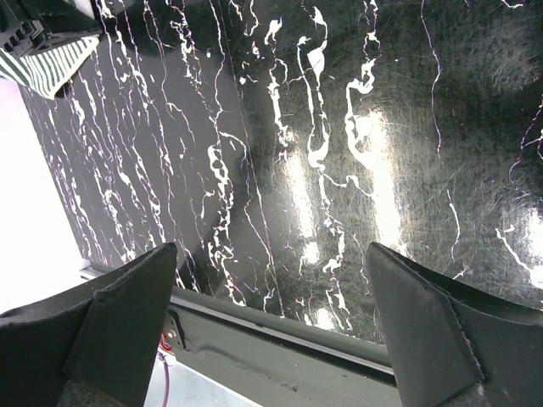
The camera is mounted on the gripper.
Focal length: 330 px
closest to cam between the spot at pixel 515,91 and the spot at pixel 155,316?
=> That's the spot at pixel 155,316.
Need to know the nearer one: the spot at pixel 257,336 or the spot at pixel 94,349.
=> The spot at pixel 94,349, by the look of it.
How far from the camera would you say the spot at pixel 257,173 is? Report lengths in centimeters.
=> Maybe 33.1 cm.
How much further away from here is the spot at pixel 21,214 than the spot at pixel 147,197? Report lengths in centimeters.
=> I'd say 21.4 cm.
